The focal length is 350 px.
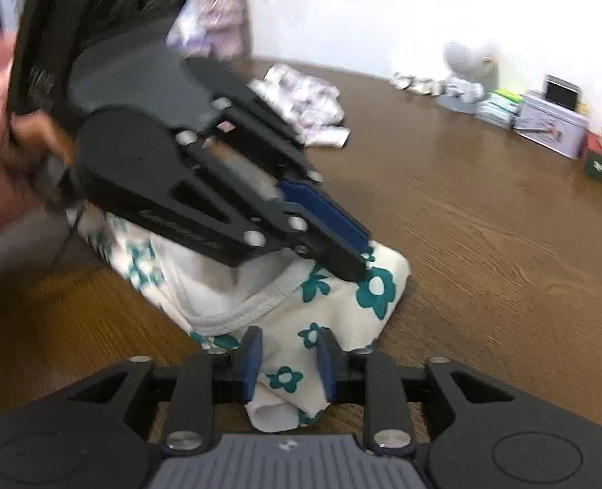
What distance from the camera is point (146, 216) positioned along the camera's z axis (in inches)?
4.62

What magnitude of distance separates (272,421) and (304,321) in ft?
0.152

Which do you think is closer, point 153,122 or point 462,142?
point 153,122

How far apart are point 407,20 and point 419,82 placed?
12.8 centimetres

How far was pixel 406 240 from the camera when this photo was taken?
9.48 inches

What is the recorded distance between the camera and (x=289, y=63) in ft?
2.462

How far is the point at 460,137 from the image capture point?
406 millimetres

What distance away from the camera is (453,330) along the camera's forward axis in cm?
17.7

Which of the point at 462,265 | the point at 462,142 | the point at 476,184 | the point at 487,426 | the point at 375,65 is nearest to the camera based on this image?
the point at 487,426

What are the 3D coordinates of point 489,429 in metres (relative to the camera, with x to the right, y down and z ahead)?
(0.036, 0.034, 0.054)

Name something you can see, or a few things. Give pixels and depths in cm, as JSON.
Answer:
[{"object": "flowery cloth", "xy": [338, 304], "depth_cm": 16.3}, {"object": "brown bench", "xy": [505, 262], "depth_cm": 22.1}]

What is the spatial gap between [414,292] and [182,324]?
0.132 metres

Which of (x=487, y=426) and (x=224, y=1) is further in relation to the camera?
(x=224, y=1)

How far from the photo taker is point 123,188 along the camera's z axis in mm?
107

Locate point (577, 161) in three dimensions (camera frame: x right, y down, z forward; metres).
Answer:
(0.382, -0.118, 0.375)

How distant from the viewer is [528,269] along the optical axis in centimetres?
21.4

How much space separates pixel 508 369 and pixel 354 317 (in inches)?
3.44

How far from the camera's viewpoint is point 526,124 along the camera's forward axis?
410 millimetres
